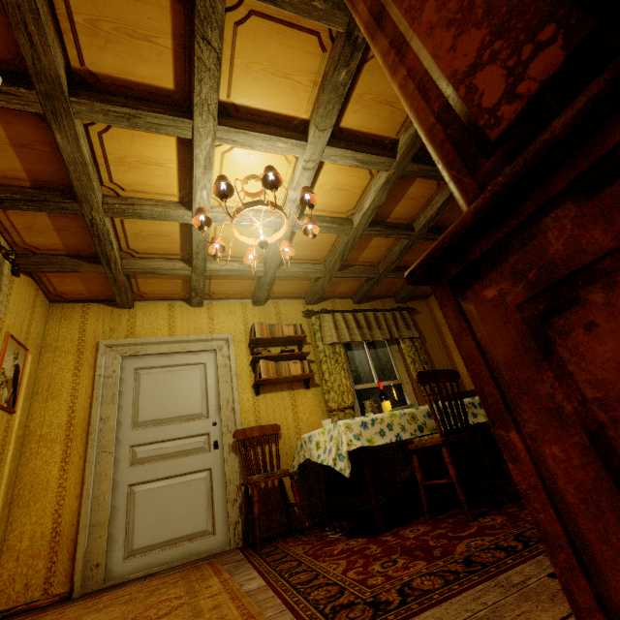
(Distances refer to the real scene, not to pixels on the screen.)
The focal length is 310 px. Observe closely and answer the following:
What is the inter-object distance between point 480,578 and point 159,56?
10.5 feet

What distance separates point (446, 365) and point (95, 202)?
514cm

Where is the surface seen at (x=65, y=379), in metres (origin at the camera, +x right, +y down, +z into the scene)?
(-2.66, 0.75, 3.37)

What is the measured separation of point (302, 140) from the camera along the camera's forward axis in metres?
2.42

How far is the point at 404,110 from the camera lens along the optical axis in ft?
8.14

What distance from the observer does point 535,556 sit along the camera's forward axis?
1.44 m

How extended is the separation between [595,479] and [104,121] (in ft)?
9.07

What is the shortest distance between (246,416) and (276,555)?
155 cm

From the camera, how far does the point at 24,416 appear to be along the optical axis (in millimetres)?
3061

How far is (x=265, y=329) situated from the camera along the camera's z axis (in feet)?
13.7

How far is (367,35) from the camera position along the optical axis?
0.95 m

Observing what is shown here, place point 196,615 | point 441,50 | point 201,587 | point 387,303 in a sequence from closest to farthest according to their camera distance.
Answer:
1. point 441,50
2. point 196,615
3. point 201,587
4. point 387,303

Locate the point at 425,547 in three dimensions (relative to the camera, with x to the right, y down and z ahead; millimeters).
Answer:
(703, 1444, 1882)

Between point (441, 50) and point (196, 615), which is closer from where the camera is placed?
point (441, 50)

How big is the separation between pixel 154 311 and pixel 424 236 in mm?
3595

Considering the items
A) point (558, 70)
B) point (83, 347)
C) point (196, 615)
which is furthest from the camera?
point (83, 347)

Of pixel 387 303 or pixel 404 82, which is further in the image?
pixel 387 303

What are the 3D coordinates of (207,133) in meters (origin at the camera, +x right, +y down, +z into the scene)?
(-0.73, -1.26, 2.20)

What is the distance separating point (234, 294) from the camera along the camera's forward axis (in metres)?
4.41

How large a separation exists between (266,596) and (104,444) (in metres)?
2.41

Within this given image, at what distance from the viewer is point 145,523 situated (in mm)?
3047

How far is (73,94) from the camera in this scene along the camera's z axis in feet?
6.12

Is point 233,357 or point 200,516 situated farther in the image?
point 233,357
